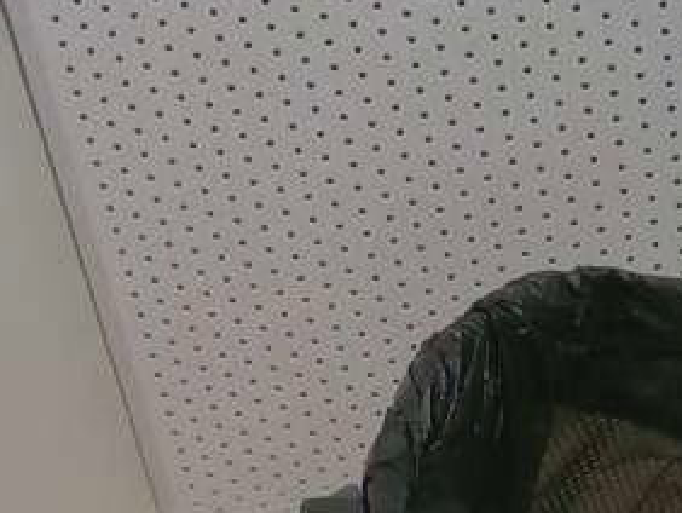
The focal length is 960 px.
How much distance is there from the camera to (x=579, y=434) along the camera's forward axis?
281 millimetres

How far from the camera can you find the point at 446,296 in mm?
659

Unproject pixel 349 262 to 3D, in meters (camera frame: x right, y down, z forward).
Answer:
(0.006, 0.005, 0.655)

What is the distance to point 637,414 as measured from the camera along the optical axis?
0.928 feet

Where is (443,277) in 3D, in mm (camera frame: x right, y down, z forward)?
(71, 15, 654)

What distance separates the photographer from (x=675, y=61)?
1.956 ft

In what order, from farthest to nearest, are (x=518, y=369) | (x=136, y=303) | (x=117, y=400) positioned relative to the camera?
1. (x=117, y=400)
2. (x=136, y=303)
3. (x=518, y=369)

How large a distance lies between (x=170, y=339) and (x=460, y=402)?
482 mm

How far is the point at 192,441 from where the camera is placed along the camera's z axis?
71.1 centimetres

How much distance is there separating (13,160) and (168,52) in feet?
0.55

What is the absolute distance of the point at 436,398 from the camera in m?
0.22

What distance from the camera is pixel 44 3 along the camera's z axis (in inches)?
24.14

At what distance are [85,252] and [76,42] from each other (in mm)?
155

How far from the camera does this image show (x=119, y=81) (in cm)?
62.6

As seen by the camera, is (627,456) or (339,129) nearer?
(627,456)

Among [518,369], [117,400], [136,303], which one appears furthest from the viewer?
[117,400]

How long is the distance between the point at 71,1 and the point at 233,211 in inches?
6.68

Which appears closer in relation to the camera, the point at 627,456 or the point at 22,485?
the point at 627,456

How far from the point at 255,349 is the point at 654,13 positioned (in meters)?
0.35

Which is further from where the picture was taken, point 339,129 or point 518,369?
point 339,129

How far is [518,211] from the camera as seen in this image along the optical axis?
0.64m

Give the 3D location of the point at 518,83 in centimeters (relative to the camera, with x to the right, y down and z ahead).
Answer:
(11.3, -10.9, 60.8)

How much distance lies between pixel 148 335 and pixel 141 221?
8.6cm
